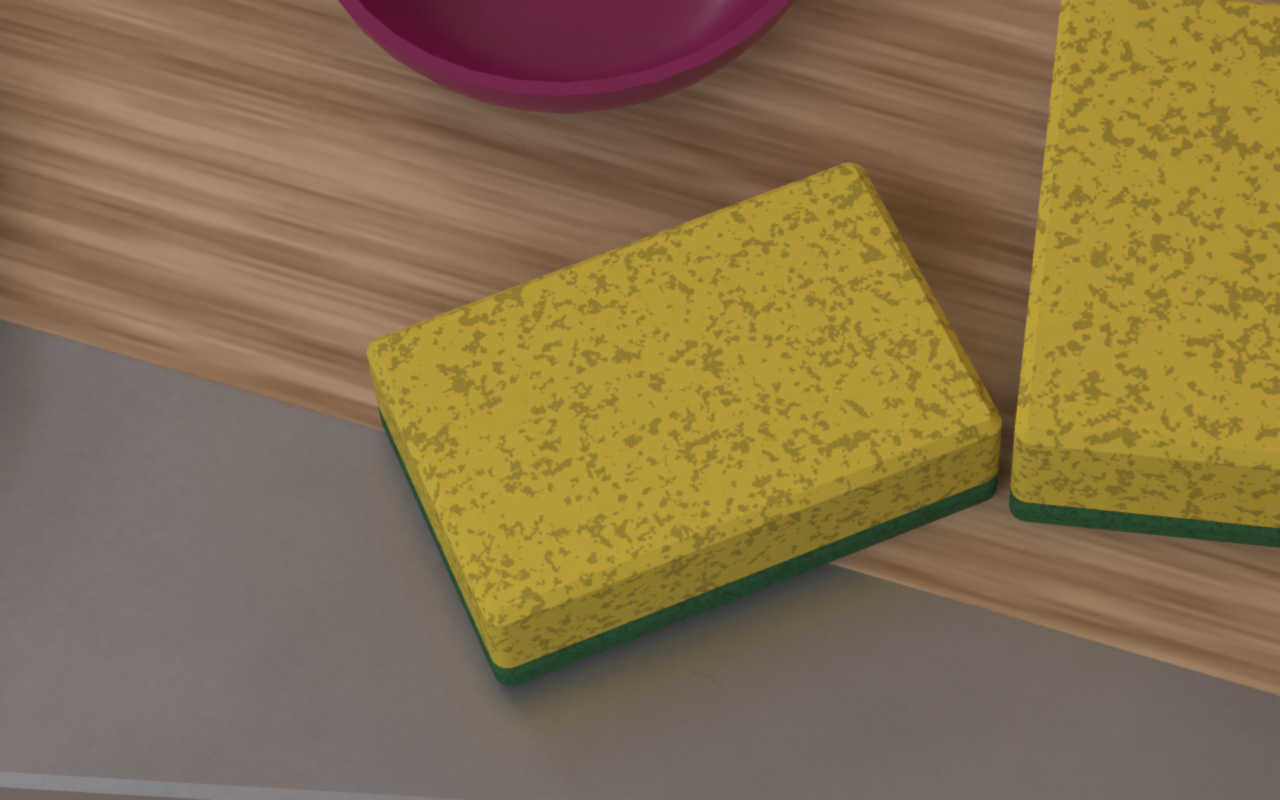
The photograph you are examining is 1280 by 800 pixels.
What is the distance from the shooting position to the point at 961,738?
2.071 ft

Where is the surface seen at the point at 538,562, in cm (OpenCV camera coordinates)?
(-1.7, 2.8, 62.3)

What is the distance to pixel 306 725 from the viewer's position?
639 millimetres

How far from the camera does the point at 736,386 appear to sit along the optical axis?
2.097 feet

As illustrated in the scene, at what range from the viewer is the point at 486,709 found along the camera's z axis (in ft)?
2.095

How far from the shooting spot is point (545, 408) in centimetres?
63.9

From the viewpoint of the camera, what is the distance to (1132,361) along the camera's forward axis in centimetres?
63.3

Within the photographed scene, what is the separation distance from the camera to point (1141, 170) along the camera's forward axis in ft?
2.144

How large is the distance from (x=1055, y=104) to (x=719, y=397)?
0.277 feet

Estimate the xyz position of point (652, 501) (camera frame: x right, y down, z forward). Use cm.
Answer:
(0.2, 1.7, 62.8)

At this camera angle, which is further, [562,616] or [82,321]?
[82,321]

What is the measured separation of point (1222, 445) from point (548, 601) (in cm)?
11.7

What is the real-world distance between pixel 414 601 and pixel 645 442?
0.171 ft

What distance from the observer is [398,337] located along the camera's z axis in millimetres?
648

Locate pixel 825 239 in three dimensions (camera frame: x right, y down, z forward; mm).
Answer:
(33, -29, 654)

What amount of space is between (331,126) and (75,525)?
3.78 inches

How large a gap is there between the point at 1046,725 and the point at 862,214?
97mm

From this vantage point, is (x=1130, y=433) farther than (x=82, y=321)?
No

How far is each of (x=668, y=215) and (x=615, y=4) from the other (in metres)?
0.048

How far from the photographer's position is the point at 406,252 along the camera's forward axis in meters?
0.688
